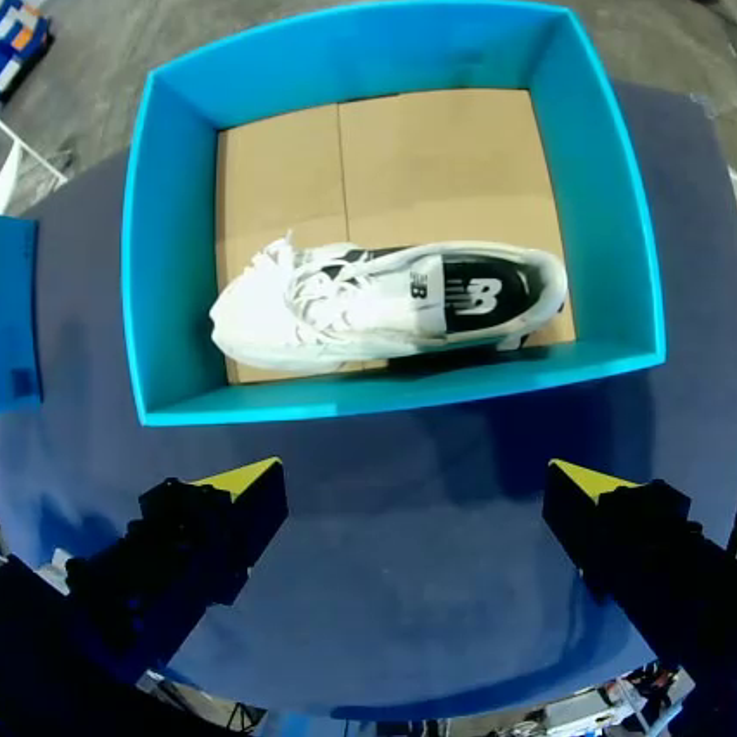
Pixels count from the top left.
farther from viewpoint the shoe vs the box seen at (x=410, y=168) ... The box.
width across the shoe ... 7.3 cm.
